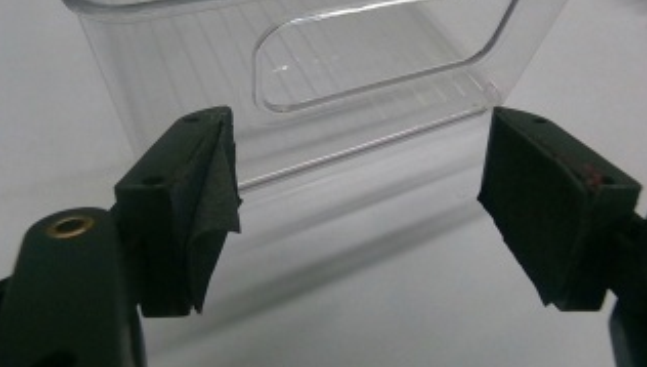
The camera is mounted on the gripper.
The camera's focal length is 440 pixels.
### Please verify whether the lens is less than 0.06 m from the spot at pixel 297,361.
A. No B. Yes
A

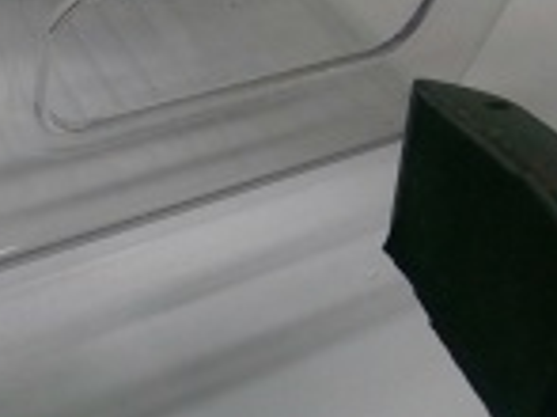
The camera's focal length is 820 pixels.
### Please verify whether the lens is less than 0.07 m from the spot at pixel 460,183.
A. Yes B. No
B

